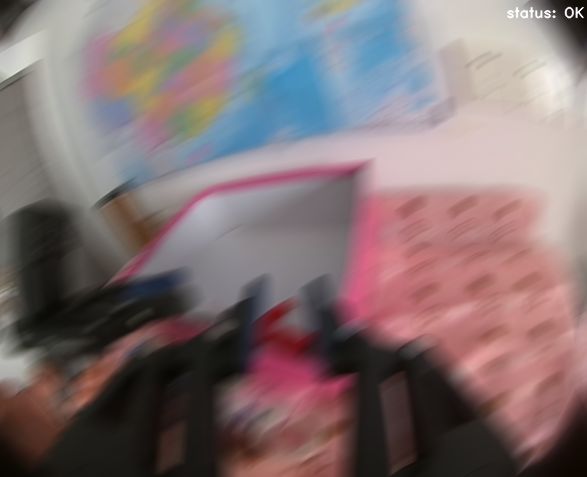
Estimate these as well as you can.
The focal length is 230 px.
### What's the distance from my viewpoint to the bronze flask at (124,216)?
0.462 metres

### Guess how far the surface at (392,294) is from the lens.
0.235 metres

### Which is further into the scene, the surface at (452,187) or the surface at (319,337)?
the surface at (452,187)

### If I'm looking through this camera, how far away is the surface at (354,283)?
0.162 metres

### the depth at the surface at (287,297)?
0.278 metres

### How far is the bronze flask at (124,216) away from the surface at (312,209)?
0.455 metres

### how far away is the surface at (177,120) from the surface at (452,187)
0.495 metres

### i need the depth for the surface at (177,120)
0.374 metres

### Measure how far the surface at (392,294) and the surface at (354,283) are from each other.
0.108 metres

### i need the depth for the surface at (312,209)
0.341 metres

